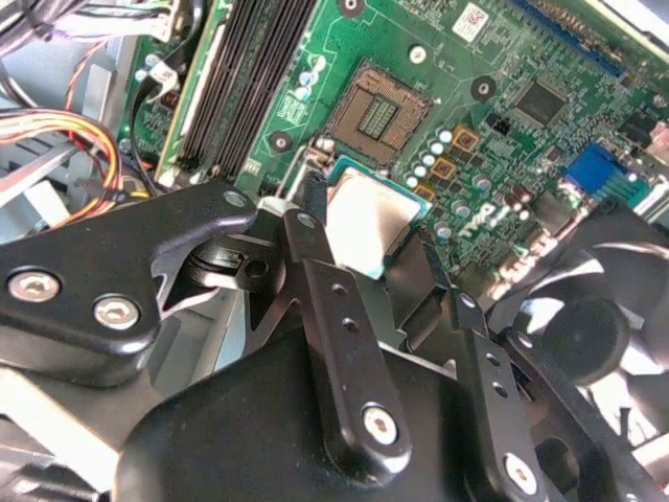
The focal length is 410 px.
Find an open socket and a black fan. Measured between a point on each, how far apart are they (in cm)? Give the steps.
Open socket: at (378, 110), depth ≈ 20.8 cm
Black fan: at (584, 335), depth ≈ 16.0 cm
Difference in the image plane ≈ 12.8 cm
Depth difference = 20.8 - 16.0 = 4.8 cm
Distance = √(difference in the image plane² + depth difference²) = √(12.8² + 4.8²) = 13.7 cm
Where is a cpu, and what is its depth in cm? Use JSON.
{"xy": [367, 219], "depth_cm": 14.9}
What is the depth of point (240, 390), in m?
0.064
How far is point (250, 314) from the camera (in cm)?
10.9
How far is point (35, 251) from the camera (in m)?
0.066
